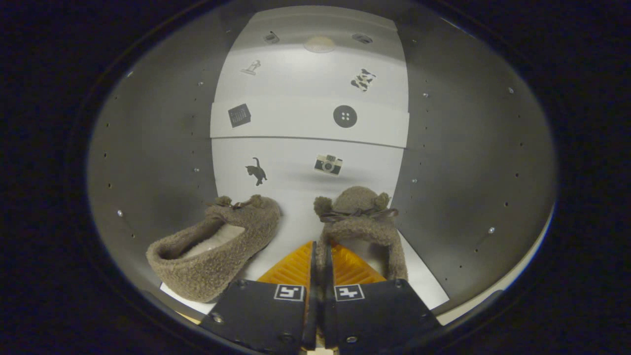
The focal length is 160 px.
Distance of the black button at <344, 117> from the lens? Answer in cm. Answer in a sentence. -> In this image, the depth of the black button at <344, 117> is roughly 21.5 centimetres.
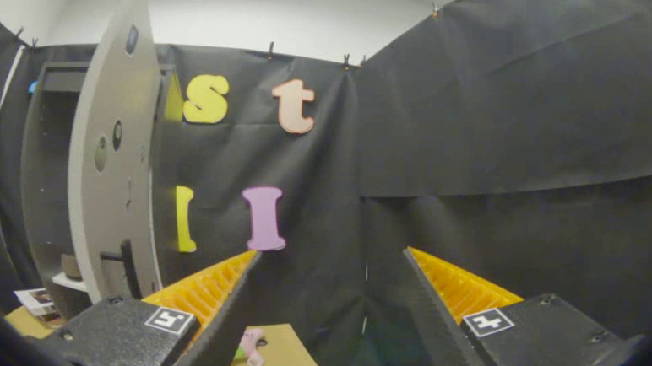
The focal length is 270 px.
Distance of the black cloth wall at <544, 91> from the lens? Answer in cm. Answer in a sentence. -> In this image, the depth of the black cloth wall at <544, 91> is roughly 41.8 centimetres.
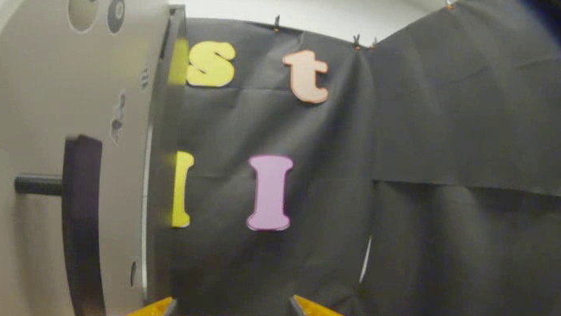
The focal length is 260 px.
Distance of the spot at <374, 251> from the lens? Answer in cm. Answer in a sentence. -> In this image, the depth of the spot at <374, 251> is roughly 93.2 centimetres.
